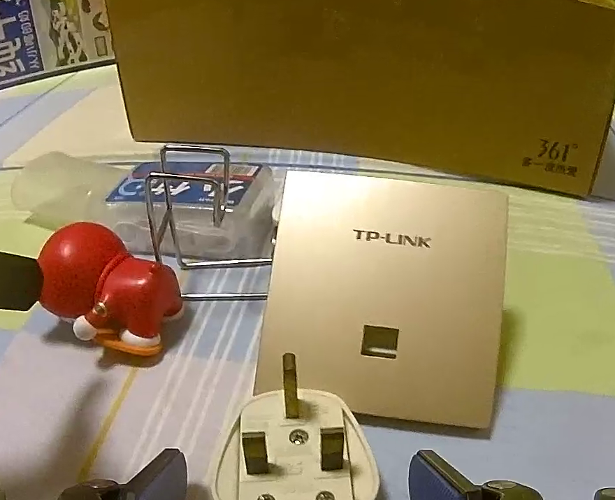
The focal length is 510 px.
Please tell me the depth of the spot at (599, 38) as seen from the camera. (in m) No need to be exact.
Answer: The spot at (599, 38) appears at a camera distance of 0.24 m.
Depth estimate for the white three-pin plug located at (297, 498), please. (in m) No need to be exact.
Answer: From the lens, the white three-pin plug located at (297, 498) is about 0.12 m away.
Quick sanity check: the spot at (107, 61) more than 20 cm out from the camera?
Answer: Yes
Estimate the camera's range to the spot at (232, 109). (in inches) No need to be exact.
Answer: The camera sees the spot at (232, 109) at a depth of 14 in.
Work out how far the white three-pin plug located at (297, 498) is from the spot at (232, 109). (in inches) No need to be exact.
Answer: The direct distance between the white three-pin plug located at (297, 498) and the spot at (232, 109) works out to 11 in.
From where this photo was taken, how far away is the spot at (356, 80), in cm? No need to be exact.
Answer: Relative to the camera, the spot at (356, 80) sits at a depth of 31 cm.
